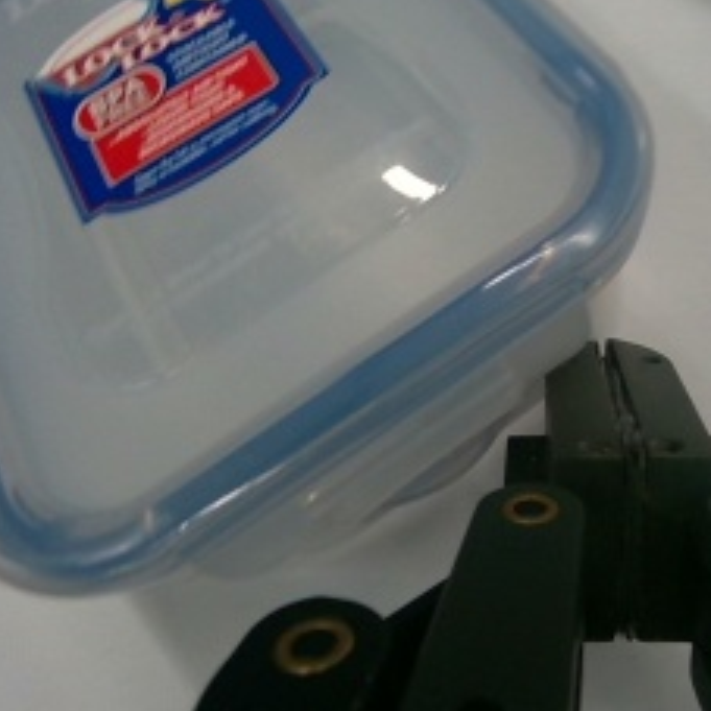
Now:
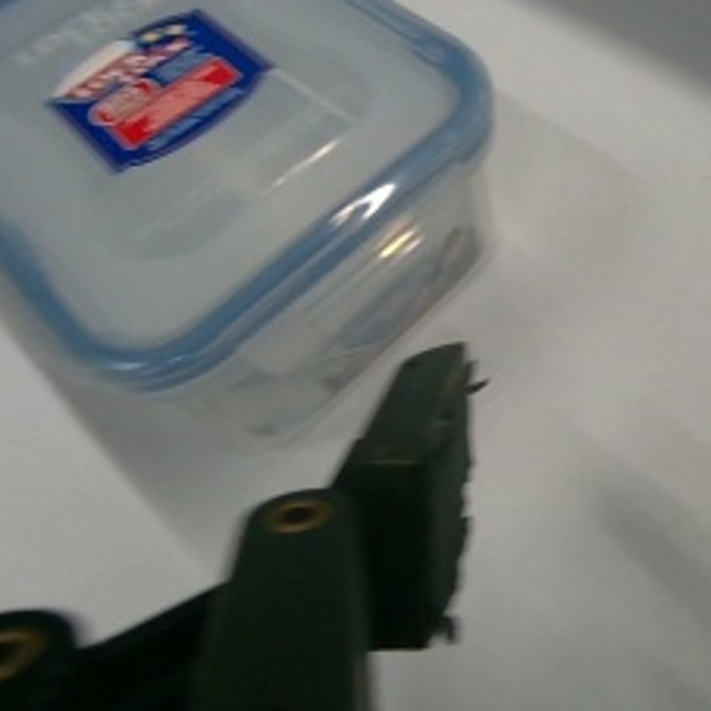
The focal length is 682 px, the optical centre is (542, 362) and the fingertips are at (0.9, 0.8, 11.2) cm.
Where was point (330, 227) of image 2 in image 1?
[373, 372]
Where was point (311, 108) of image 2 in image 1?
[371, 154]
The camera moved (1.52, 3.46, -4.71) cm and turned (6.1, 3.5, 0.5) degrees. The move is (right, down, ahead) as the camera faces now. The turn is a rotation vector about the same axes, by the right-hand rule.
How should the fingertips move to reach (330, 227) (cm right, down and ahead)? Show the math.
In image 1: (373, 372)
Lens distortion: small
With the camera's turn undone = (373, 372) rotated by (-6.1, -3.5, -0.5) degrees = (327, 448)
Shift in y = 448 − 227 = 221 px
Pixels from centre = 448 − 362 = 86 px
Depth = (focal length × move down − pixels from centre × move ahead) / shift = (682 × 3.46 − 86 × (-4.71)) / 221 = (2359.72 − (-405.06)) / 221 = 2764.78 / 221 = 12.5 cm
Right of the camera = (x − centre x) × depth / focal length = (330 − 542) × 12.5 / 682 = -3.9 cm
Down from the camera = (y − centre y) × depth / focal length = (227 − 362) × 12.5 / 682 = -2.5 cm
From the fingertips = (right, down, depth) − fingertips = (-3.9, -2.5, 12.5) − (0.9, 0.8, 11.2) = (-4.8, -3.3, 1.3) cm
Between the fingers? no
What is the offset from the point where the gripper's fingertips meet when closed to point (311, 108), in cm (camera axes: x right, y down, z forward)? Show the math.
In image 1: (371, 154)
Lens distortion: small
With the camera's turn undone = (371, 154) rotated by (-6.1, -3.5, -0.5) degrees = (330, 230)
Shift in y = 230 − 108 = 122 px
Pixels from centre = 230 − 362 = -132 px
Depth = (focal length × move down − pixels from centre × move ahead) / shift = (682 × 3.46 − (-132) × (-4.71)) / 122 = (2359.72 − 621.72) / 122 = 1738 / 122 = 14.2 cm
Right of the camera = (x − centre x) × depth / focal length = (311 − 542) × 14.2 / 682 = -4.8 cm
Down from the camera = (y − centre y) × depth / focal length = (108 − 362) × 14.2 / 682 = -5.3 cm
From the fingertips = (right, down, depth) − fingertips = (-4.8, -5.3, 14.2) − (0.9, 0.8, 11.2) = (-5.7, -6.1, 3.0) cm
Between the fingers? no
